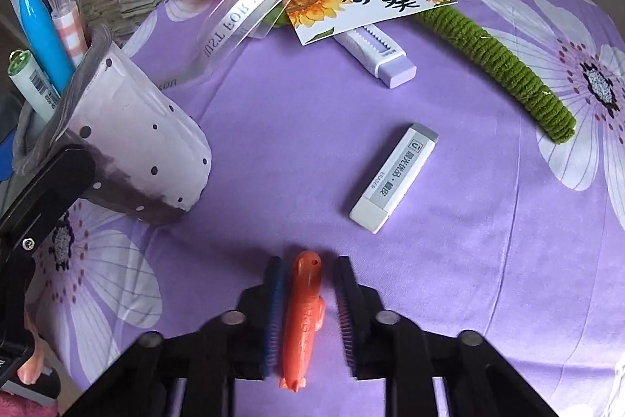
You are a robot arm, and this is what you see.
Set the gripper width for the white eraser: how wide is it (mm)? -> 17 mm
Range to the lilac-white correction tape (mm)? -> 148 mm
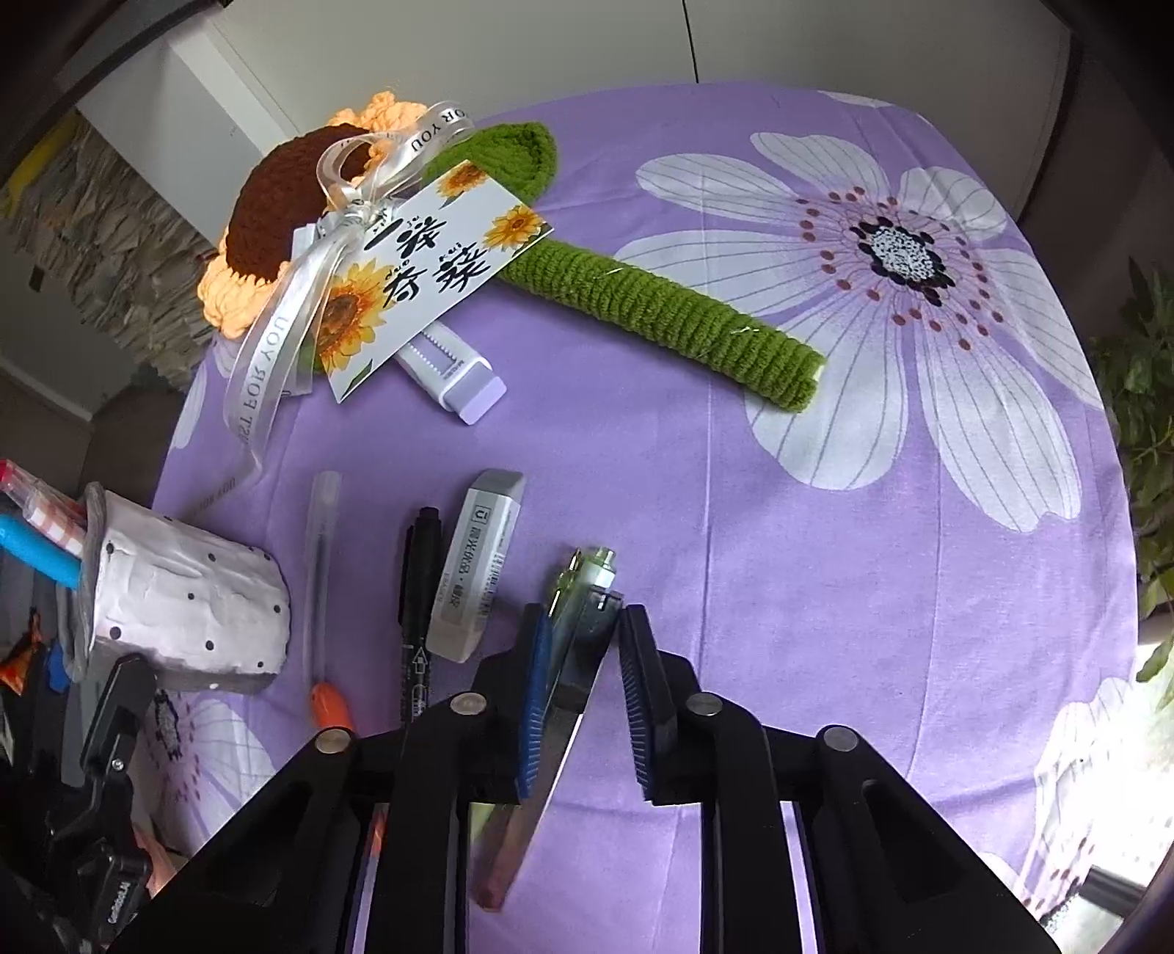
Range to the grey-and-white rectangular eraser (mm)? -> 139 mm
